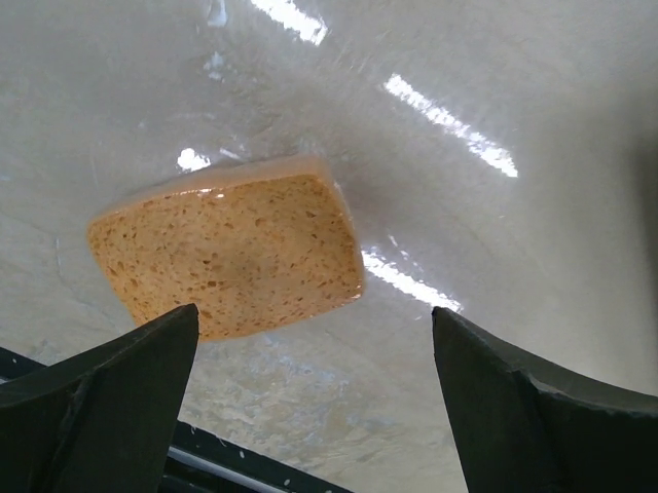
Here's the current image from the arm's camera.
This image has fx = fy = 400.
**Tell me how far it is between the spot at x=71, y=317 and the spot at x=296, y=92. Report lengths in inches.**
around 6.7 in

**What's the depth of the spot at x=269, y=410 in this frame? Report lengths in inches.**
around 9.5 in

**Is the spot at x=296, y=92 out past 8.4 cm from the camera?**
yes

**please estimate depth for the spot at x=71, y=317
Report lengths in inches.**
around 8.5 in

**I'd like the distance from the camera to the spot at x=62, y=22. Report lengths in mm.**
around 170 mm

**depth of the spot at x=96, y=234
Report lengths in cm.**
around 16.5 cm

